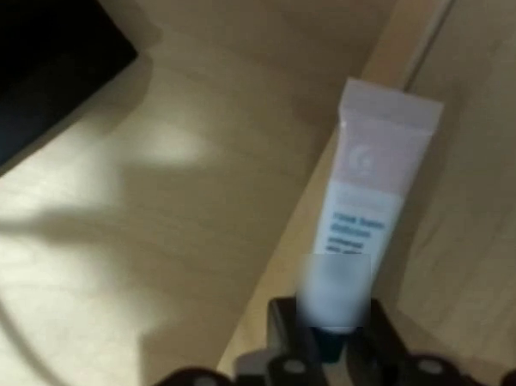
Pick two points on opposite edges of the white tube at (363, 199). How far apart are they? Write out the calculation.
Real size ~ 5.8 cm
Opposite edges: (324, 330), (396, 90)
Size in the image = sqrt((396 - 324)**2 + (330 - 90)**2) = 251 px
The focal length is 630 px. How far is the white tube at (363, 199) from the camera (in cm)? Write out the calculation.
Distance = focal length * real size / size in the image = 630 * 5.8 / 251 = 14.6 cm
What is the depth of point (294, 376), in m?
0.124
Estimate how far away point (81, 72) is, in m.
0.202
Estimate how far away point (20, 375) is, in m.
0.245
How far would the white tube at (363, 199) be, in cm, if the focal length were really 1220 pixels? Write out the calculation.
Distance = focal length * real size / size in the image = 1220 * 5.8 / 251 = 28.2 cm
